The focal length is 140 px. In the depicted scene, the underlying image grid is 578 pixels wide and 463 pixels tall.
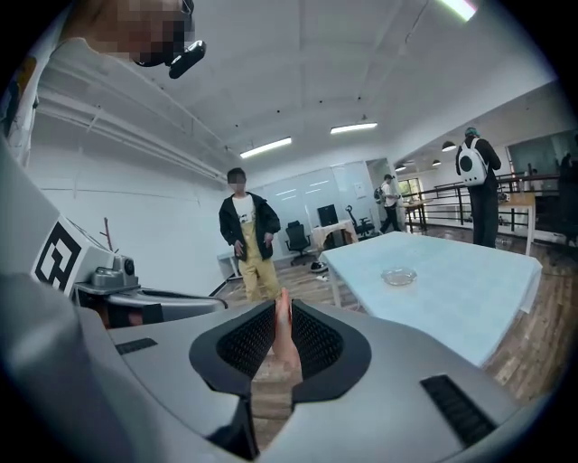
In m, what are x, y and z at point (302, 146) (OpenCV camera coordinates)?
(0.441, -2.559, 3.716)

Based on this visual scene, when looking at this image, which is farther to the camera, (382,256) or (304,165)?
(304,165)

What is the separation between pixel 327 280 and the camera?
210.2 cm

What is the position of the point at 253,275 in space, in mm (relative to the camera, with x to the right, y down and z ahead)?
(-389, 492, 1452)

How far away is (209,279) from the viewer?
8.445 ft

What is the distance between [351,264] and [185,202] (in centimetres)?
316.1

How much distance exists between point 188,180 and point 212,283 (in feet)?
7.826

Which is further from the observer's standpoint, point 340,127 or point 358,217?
point 358,217

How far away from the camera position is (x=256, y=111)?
239.5 cm

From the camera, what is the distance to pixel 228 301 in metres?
2.180

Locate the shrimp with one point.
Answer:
(284, 334)

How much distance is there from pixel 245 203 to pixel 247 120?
263.4cm

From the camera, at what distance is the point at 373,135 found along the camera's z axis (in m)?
3.477

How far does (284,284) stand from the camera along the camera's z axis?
2.399 m

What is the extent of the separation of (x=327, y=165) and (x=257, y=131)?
2.145 meters

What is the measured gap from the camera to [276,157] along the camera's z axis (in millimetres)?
3806

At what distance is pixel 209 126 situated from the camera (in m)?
2.364

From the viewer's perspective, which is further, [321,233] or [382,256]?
[321,233]
